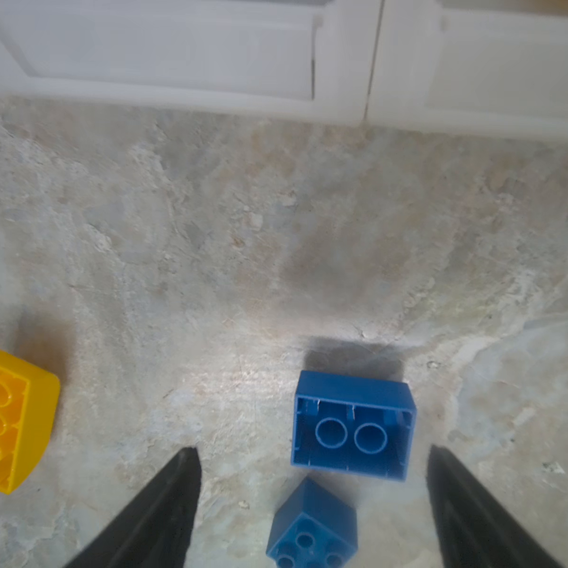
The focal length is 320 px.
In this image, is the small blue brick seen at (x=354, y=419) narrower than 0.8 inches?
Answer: no
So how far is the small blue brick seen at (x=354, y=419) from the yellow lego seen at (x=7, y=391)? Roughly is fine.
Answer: 6 inches
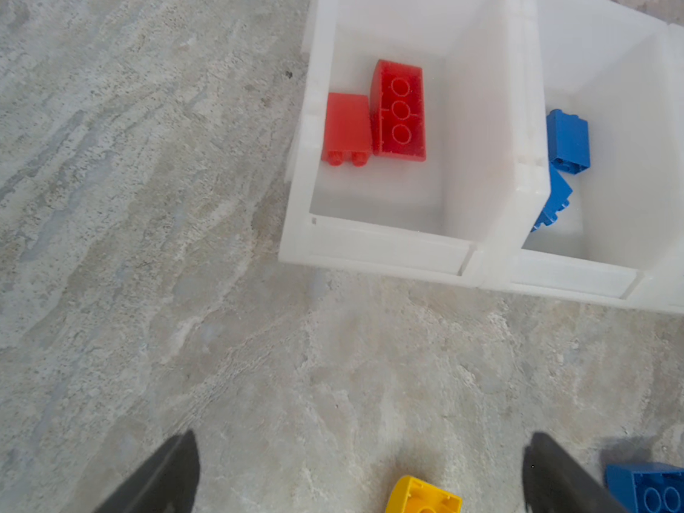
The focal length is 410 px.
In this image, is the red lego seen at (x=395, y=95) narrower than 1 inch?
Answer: no
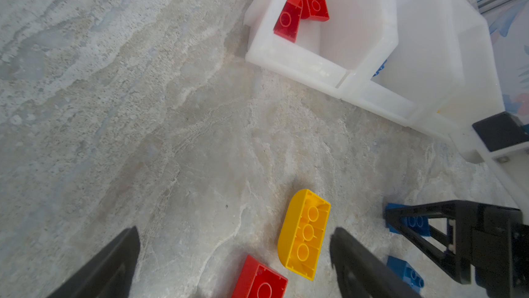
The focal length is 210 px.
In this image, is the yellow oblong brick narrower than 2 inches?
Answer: yes
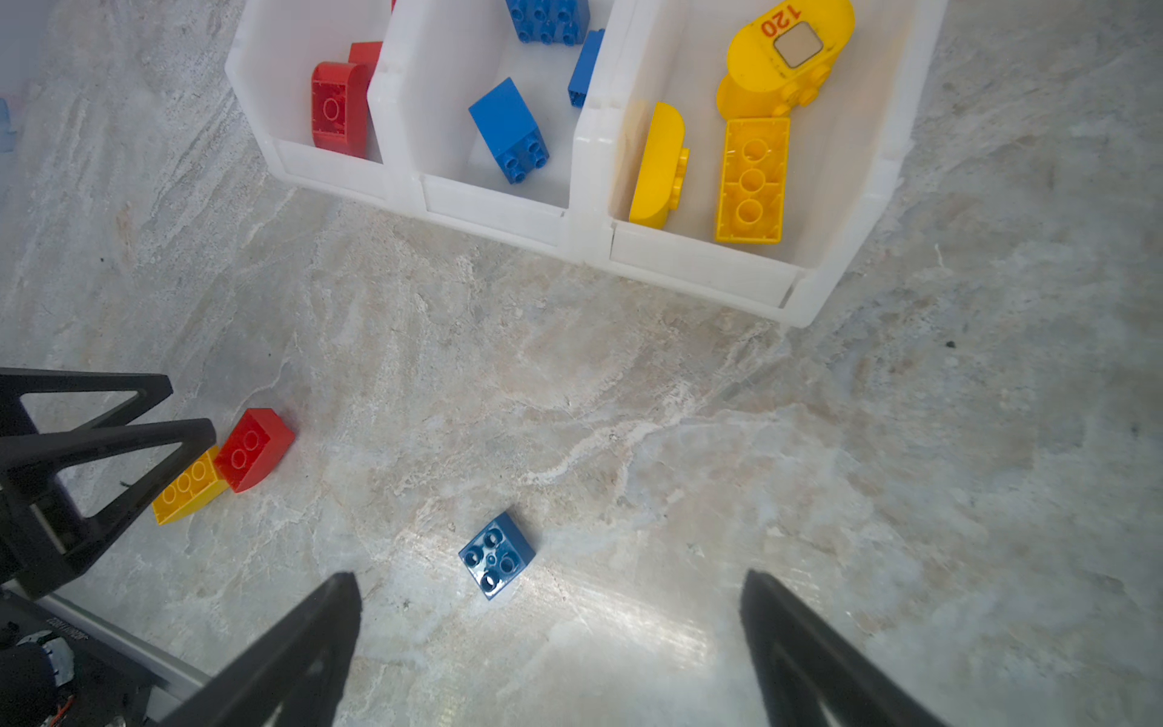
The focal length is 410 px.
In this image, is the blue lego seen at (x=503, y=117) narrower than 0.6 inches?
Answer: no
